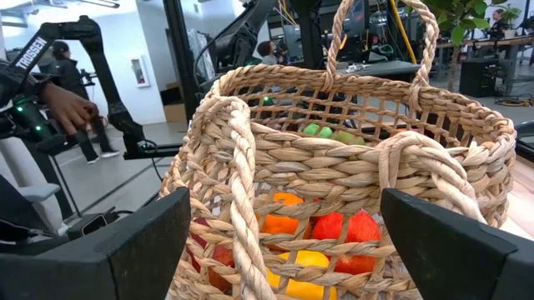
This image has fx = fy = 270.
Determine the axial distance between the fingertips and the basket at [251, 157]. 2.3 centimetres.
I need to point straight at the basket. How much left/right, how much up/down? 1.7 centimetres to the left, 0.8 centimetres up.
